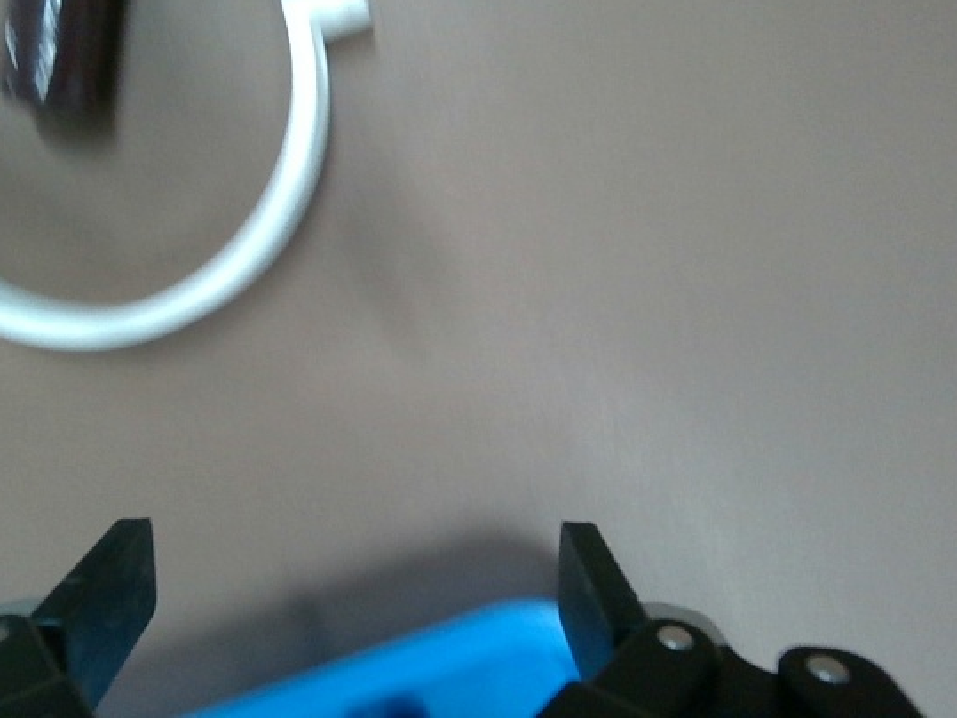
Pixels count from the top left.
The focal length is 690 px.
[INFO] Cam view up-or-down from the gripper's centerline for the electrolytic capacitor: Up.
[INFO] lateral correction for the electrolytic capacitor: Left 9 centimetres.
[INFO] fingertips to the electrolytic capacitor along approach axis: 6 centimetres.
